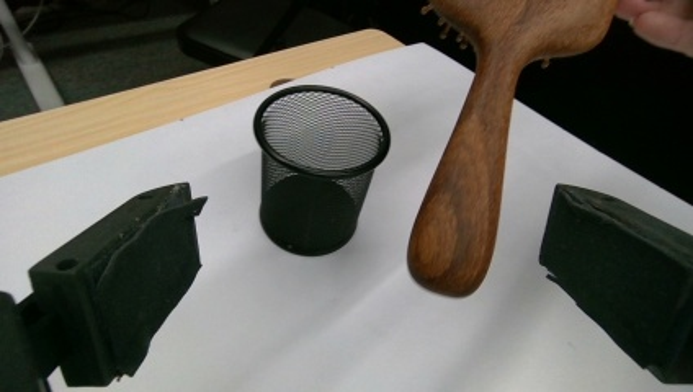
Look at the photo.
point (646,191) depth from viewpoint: 41.4 cm
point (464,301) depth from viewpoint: 28.0 cm
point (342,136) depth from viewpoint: 27.5 cm
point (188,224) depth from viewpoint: 8.4 cm
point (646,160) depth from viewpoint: 53.9 cm
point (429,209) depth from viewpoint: 12.8 cm
